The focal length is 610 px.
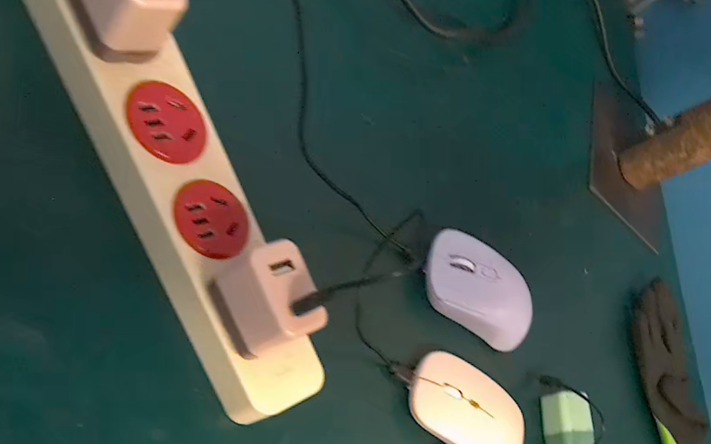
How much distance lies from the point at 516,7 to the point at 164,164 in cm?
40.8

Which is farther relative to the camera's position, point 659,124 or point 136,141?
point 659,124

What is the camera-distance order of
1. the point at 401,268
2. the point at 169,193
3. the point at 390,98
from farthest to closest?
the point at 390,98 → the point at 401,268 → the point at 169,193

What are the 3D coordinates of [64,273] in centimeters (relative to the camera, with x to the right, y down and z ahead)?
(-12.4, 2.6, 30.9)

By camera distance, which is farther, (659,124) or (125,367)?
(659,124)

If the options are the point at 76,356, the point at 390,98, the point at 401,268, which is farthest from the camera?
the point at 390,98

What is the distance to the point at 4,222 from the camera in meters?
0.305

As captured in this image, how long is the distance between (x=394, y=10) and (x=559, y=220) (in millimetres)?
215

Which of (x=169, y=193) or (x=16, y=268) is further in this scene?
(x=169, y=193)

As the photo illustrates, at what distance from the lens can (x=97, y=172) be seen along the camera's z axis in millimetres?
334

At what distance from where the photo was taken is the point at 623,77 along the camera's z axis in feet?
2.356

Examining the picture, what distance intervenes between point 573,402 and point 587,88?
1.119 ft

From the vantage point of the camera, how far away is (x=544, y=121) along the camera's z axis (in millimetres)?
589

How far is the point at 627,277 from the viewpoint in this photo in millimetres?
603

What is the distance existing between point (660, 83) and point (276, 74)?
1.848 ft

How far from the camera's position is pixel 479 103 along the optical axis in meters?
0.534

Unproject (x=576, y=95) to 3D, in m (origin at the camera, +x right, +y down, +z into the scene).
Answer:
(0.229, -0.119, 0.638)

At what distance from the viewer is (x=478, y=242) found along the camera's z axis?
446 mm

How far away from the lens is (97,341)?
1.000 ft

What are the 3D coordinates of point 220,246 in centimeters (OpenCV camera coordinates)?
(-6.2, 1.5, 32.3)

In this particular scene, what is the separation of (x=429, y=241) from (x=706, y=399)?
0.485 metres

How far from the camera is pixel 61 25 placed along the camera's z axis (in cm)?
32.8

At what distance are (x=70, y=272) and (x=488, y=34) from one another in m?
0.389
